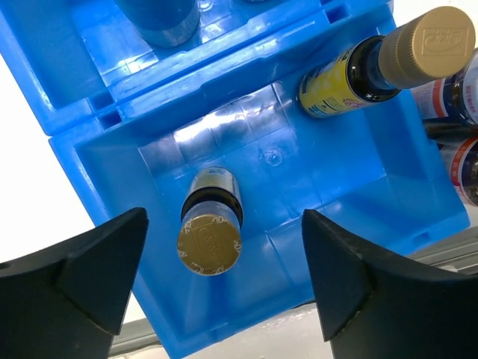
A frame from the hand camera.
Prompt: How far ahead, along the approach direction, is the cylinder at x=166, y=22 from the gripper fingers? Answer in a sentence.
Response: Looking down the gripper's axis, the fingertips are behind the cylinder at x=166, y=22 by 13.7 centimeters.

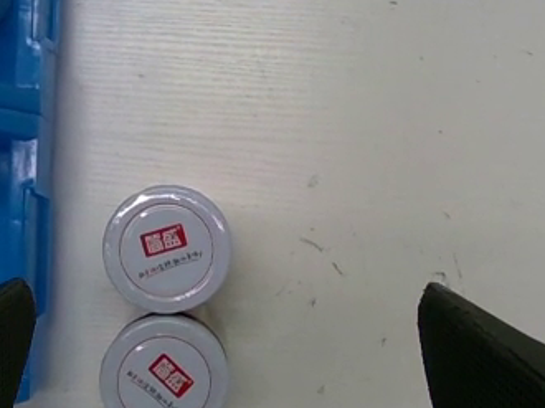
Prompt: How far ahead, along the approach direction, is the jar lid at x=164, y=370 from the gripper fingers? Answer in a sentence.
Response: Looking down the gripper's axis, the fingertips are behind the jar lid at x=164, y=370 by 5.8 centimeters.

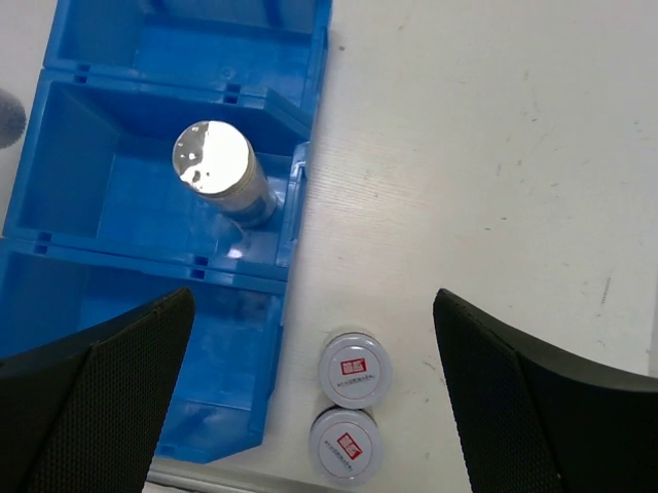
Prompt: How far ahead, along the approach direction, is the cylinder at x=216, y=161 from the gripper fingers? Answer in a sentence.
Response: Looking down the gripper's axis, the fingertips are behind the cylinder at x=216, y=161 by 15.6 centimeters.

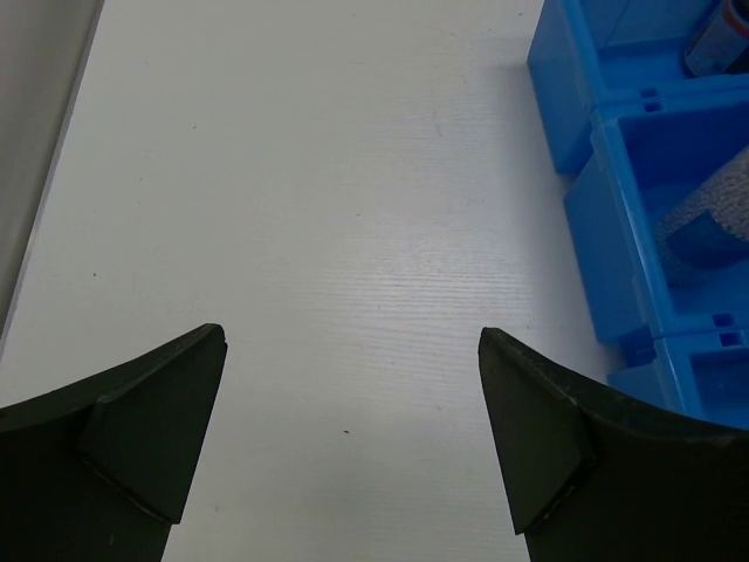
Prompt: How far ahead, along the approach direction, is the blue bin at x=614, y=63 from the gripper fingers? Answer in a sentence.
Response: Looking down the gripper's axis, the fingertips are behind the blue bin at x=614, y=63 by 35.4 centimeters.

